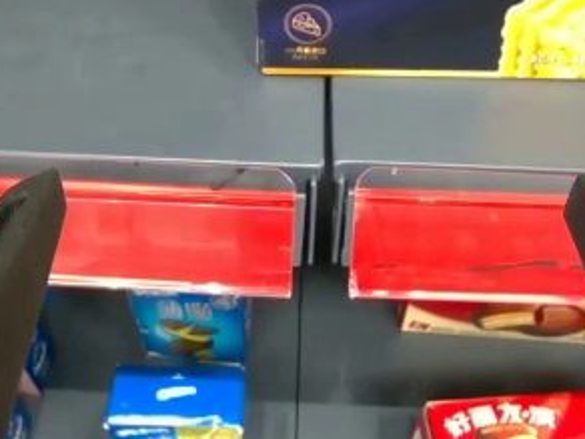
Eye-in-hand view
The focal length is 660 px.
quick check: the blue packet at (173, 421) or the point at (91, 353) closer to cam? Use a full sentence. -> Comparing how far the blue packet at (173, 421) and the point at (91, 353) are from the camera, the nearer is the blue packet at (173, 421).
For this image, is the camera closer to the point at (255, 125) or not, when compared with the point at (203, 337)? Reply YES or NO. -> YES
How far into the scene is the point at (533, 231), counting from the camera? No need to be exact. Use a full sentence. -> Seen from the camera, the point at (533, 231) lies at a depth of 23 cm.
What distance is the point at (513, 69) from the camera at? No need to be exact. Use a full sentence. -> The z-distance from the camera to the point at (513, 69) is 26 cm.
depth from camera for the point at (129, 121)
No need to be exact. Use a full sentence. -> The camera depth at the point at (129, 121) is 24 cm.
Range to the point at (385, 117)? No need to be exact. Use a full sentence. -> The point at (385, 117) appears at a camera distance of 25 cm.
